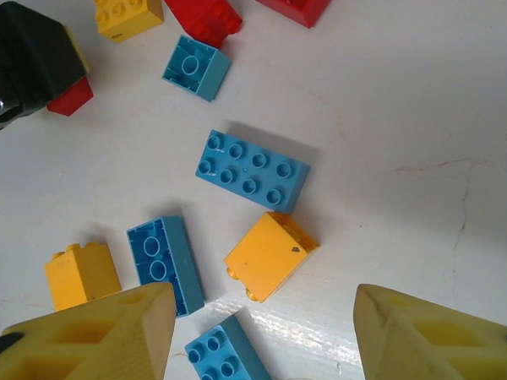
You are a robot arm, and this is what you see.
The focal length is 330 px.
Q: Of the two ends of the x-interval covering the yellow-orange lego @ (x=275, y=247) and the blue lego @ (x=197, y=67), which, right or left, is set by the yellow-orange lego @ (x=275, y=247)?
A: right
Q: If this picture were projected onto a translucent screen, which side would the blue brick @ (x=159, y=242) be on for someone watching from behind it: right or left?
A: right
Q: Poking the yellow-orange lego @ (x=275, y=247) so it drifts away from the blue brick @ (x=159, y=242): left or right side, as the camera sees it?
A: left
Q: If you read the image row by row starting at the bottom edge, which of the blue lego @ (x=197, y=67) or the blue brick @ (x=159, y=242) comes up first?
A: the blue brick
